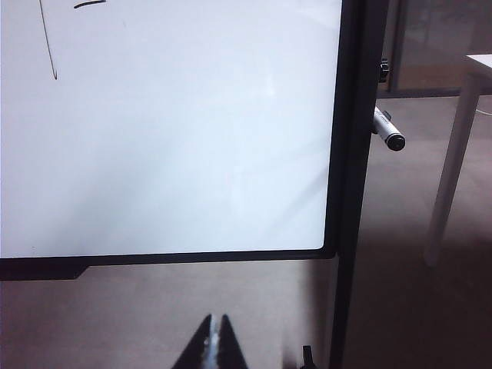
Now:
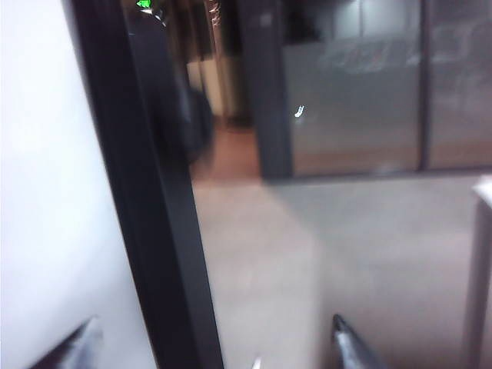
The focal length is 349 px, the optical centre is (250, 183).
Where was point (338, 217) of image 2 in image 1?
hidden
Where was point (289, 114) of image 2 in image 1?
hidden
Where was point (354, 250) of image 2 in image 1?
hidden
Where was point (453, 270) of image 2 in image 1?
[418, 168]
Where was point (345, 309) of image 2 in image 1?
hidden
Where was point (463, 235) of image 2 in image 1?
[427, 143]
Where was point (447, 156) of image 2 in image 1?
[413, 78]
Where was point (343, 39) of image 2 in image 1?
out of view
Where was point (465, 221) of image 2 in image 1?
[428, 132]
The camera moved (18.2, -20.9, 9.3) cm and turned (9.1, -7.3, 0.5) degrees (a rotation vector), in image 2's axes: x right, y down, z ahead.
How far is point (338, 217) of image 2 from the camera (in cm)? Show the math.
In image 1: hidden, so can't triangulate
Depth ≈ 227.9 cm
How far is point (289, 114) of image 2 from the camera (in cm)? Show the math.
In image 1: hidden, so can't triangulate
Depth ≈ 270.6 cm
